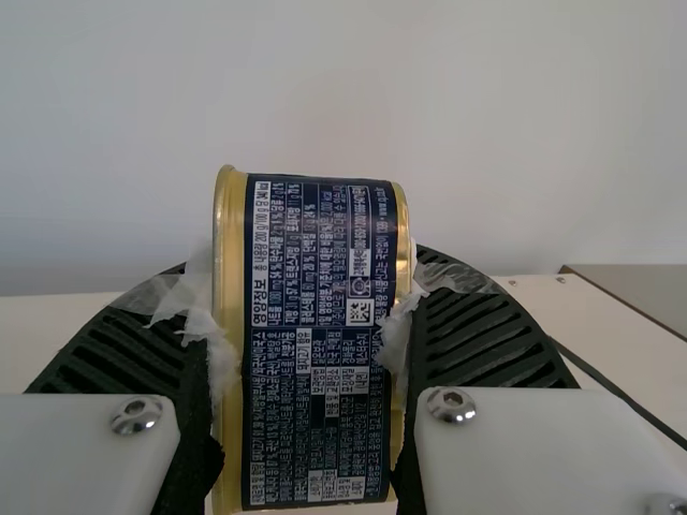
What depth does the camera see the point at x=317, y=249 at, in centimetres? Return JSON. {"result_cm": 10.1}
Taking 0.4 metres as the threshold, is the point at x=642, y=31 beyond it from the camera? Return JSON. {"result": true}
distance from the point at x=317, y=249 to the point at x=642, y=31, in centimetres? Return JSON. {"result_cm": 62.7}
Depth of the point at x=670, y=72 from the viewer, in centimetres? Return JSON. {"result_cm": 57.4}
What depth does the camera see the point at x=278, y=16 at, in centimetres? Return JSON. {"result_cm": 39.9}
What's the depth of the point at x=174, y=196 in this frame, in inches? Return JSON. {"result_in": 17.9}
